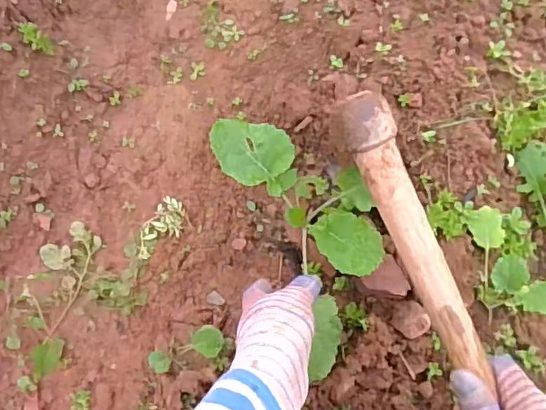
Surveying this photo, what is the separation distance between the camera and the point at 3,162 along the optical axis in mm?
696

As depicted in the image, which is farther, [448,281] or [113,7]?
[113,7]

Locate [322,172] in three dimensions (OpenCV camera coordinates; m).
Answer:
(0.058, -0.038, 0.656)

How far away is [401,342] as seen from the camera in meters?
0.569

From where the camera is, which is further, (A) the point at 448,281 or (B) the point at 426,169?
(B) the point at 426,169

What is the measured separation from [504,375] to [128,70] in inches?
24.27

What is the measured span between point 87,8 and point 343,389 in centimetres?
60.0

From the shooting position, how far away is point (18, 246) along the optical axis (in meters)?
0.682

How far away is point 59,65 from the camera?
74.1cm

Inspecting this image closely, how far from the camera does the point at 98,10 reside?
30.60 inches

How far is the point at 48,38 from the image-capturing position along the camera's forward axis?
735mm

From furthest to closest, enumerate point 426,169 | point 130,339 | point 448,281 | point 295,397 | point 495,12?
point 495,12 → point 130,339 → point 426,169 → point 448,281 → point 295,397

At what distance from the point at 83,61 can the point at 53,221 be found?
22.6 cm

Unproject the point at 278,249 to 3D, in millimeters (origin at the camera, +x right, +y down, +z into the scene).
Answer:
(6, 50, 626)

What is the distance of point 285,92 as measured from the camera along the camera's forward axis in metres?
0.646

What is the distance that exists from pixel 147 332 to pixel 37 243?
0.184 metres

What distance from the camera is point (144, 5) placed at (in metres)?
0.821

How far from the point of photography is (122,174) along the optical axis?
741 mm

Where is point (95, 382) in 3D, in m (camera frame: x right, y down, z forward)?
(-0.199, 0.199, 0.628)

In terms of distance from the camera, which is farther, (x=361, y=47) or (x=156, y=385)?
(x=361, y=47)

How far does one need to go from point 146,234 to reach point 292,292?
325 millimetres

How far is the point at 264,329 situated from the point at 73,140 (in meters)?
0.468

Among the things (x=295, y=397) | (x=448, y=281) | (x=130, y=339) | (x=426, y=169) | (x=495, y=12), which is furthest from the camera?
(x=495, y=12)
